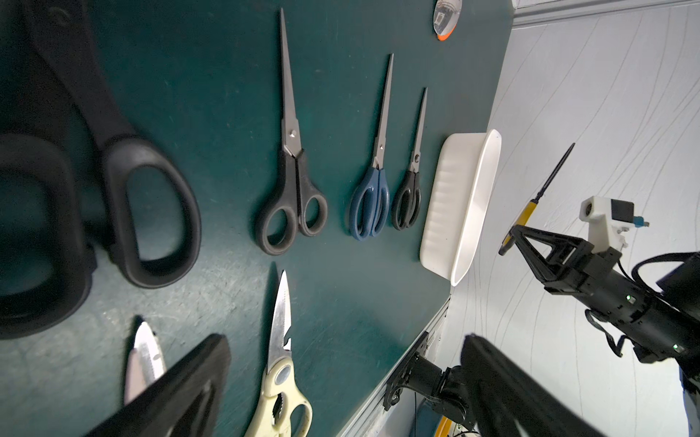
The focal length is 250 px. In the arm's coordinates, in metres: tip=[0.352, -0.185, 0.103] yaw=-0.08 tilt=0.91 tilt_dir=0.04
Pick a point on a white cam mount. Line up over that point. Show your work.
White cam mount: at (609, 214)
Going straight down, the gripper lands at: (226, 263)
Error right in the image: about 0.416 m
Error up in the image: about -0.047 m (measured parallel to the ground, though from here the point appears above the landing spot)
Image right, in the arm's axes = (cos(yaw), sin(yaw)) = (cos(-0.08), sin(-0.08)) = (0.997, -0.080)
Image up, in the arm's axes = (-sin(yaw), cos(yaw)) = (0.080, 0.997)
Move = error right * image right + error up * image up = 0.416 * (0.997, -0.080) + (-0.047) * (0.080, 0.997) = (0.411, -0.080) m
Target = tip + move = (0.352, -0.185) + (0.411, -0.080) = (0.763, -0.265) m
Distance to move = sqrt(0.411^2 + (-0.080)^2) = 0.419 m
Lined up already (within 0.02 m)? 0.419 >= 0.02, so no
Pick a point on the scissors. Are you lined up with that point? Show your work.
Scissors: at (370, 196)
Going straight down, the gripper lands at: (226, 263)
Error right in the image: about 0.143 m
Error up in the image: about 0.005 m
Image right, in the arm's axes = (cos(yaw), sin(yaw)) = (cos(-0.08), sin(-0.08)) = (0.997, -0.080)
Image up, in the arm's axes = (-sin(yaw), cos(yaw)) = (0.080, 0.997)
Move = error right * image right + error up * image up = 0.143 * (0.997, -0.080) + 0.005 * (0.080, 0.997) = (0.143, -0.006) m
Target = tip + move = (0.352, -0.185) + (0.143, -0.006) = (0.495, -0.191) m
Distance to move = sqrt(0.143^2 + (-0.006)^2) = 0.143 m
Lined up (within 0.02 m)? 0.143 >= 0.02, so no
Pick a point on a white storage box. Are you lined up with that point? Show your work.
White storage box: at (467, 162)
Going straight down, the gripper lands at: (226, 263)
Error right in the image: about 0.332 m
Error up in the image: about 0.013 m
Image right, in the arm's axes = (cos(yaw), sin(yaw)) = (cos(-0.08), sin(-0.08)) = (0.997, -0.080)
Image up, in the arm's axes = (-sin(yaw), cos(yaw)) = (0.080, 0.997)
Move = error right * image right + error up * image up = 0.332 * (0.997, -0.080) + 0.013 * (0.080, 0.997) = (0.332, -0.014) m
Target = tip + move = (0.352, -0.185) + (0.332, -0.014) = (0.684, -0.199) m
Distance to move = sqrt(0.332^2 + (-0.014)^2) = 0.332 m
Lined up (within 0.02 m)? 0.332 >= 0.02, so no
